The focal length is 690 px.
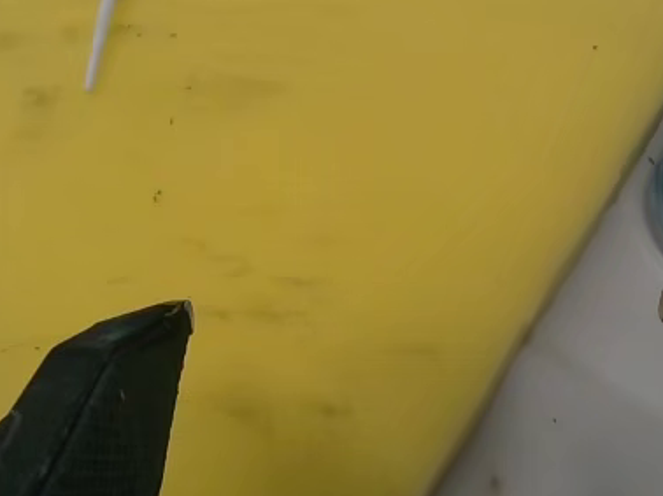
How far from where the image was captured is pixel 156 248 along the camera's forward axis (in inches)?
5.86

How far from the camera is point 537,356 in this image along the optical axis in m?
0.149

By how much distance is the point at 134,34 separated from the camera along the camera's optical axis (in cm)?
16.9

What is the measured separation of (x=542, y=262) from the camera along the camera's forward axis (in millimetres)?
149

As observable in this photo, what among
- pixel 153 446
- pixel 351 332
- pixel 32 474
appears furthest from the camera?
pixel 351 332

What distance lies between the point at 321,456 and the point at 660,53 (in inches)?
5.23

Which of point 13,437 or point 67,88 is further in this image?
point 67,88

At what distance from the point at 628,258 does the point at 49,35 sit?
15.1 centimetres

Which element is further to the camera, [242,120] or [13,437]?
[242,120]

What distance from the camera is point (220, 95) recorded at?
16.3 centimetres

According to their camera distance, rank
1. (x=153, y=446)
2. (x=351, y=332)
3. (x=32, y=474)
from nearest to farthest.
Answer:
(x=32, y=474) < (x=153, y=446) < (x=351, y=332)

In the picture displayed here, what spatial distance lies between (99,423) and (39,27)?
130 millimetres

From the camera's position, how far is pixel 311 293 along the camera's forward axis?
0.476 ft

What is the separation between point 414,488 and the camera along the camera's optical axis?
0.426 ft

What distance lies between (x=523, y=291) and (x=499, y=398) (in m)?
0.023

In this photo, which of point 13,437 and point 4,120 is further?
point 4,120

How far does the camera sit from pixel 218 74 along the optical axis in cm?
16.5

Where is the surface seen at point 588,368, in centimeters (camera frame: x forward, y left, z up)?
(15.2, -5.8, -2.7)

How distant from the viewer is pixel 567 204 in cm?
15.5

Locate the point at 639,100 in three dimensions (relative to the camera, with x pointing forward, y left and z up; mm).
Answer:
(167, -78, 37)

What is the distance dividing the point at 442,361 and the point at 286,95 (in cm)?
7.3

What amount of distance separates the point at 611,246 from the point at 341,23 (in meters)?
0.086

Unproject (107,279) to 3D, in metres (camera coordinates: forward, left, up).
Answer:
(0.146, 0.047, -0.007)
